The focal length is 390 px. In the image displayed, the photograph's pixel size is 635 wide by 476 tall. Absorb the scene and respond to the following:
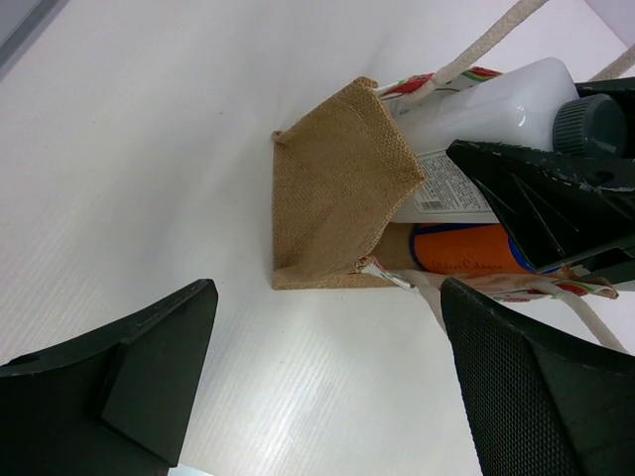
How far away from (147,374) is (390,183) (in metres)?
0.183

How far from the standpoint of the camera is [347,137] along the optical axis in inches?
9.85

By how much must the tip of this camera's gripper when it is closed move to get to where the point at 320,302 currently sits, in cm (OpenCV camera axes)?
(-0.2, 3.9, 20.2)

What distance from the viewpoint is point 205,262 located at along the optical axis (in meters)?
0.317

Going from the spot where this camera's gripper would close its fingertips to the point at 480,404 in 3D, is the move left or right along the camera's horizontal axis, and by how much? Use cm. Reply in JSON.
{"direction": "right", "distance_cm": 4.5}

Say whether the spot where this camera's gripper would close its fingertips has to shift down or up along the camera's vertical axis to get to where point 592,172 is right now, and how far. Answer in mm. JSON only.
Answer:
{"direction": "up", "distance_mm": 45}

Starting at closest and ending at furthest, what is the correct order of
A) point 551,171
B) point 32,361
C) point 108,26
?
point 32,361 < point 551,171 < point 108,26

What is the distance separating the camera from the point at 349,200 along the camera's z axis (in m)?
0.280

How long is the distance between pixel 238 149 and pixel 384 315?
20.5 centimetres

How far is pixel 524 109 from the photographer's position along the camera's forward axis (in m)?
0.172

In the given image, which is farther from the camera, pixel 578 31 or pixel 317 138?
pixel 578 31

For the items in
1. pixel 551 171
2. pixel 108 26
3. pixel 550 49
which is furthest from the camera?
pixel 550 49

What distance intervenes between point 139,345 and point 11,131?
279 millimetres

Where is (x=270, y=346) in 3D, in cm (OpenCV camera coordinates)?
(-4.5, 9.2, 33.1)

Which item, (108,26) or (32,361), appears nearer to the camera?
(32,361)

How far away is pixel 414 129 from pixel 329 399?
0.243 meters

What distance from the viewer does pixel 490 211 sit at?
0.222m

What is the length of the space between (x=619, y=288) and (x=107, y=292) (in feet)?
1.051

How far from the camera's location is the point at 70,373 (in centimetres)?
6.7

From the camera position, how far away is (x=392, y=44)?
1.322 feet

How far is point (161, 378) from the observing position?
0.102 metres

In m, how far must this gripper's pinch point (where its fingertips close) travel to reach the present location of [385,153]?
0.110

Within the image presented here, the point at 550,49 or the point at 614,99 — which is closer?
the point at 614,99

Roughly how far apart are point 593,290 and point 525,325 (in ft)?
0.704

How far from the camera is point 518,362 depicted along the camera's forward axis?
0.089 m

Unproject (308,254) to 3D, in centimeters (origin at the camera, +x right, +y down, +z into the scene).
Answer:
(-1.2, 1.3, 31.4)

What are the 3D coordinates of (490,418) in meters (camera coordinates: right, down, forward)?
(0.046, 0.049, 0.104)
